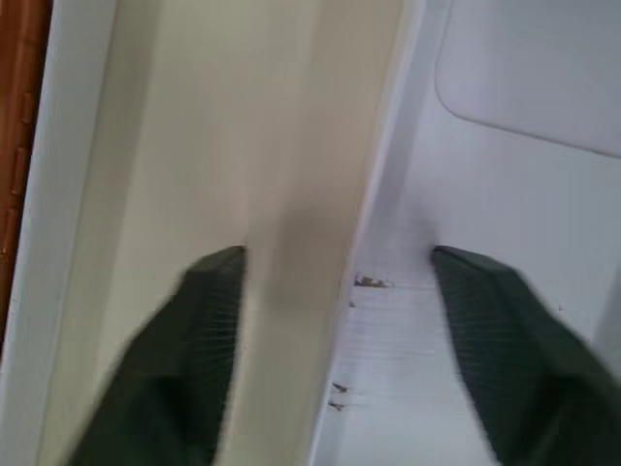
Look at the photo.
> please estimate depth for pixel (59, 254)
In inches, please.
4.0
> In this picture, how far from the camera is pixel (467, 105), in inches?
3.9
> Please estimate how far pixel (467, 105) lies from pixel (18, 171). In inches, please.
4.5
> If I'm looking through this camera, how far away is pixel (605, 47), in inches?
3.9
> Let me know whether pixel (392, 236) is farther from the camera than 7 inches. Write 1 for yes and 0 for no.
0
